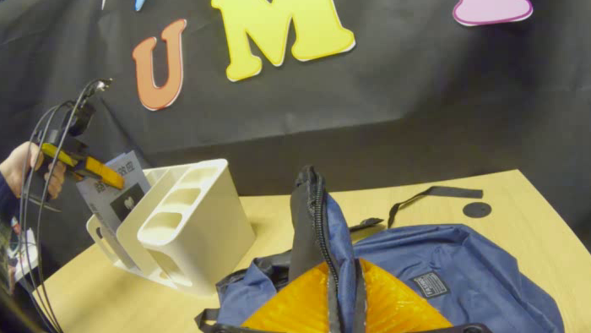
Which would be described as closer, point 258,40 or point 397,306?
point 397,306

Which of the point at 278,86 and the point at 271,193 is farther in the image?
the point at 271,193

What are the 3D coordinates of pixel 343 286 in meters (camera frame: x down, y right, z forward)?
(0.060, 0.019, 0.109)

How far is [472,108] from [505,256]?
0.352m

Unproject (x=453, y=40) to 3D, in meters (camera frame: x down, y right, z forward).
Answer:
(-0.270, 0.284, 0.406)

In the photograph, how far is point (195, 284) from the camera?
0.383 meters

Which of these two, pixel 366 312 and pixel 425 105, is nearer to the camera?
pixel 366 312

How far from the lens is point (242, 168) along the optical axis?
0.763 m

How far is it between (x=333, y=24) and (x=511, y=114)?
1.412 ft

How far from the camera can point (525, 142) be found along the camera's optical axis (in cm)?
44.0

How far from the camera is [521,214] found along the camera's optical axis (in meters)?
0.365

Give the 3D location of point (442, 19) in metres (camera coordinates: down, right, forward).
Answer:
(-0.316, 0.263, 0.398)

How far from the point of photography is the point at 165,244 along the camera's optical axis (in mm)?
345

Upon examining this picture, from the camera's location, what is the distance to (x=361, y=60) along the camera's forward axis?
513 mm

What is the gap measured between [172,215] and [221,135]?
37.9cm

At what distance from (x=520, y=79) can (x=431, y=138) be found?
9.48 inches

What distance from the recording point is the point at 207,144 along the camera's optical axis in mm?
790

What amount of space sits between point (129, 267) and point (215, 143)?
0.454 meters

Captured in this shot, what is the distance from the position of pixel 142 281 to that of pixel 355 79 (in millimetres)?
655

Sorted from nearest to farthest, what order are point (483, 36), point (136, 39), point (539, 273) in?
point (539, 273), point (483, 36), point (136, 39)

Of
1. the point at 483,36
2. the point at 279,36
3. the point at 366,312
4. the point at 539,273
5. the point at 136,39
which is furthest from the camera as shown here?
the point at 136,39

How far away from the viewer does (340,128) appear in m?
0.585

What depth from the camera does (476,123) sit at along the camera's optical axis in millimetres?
471
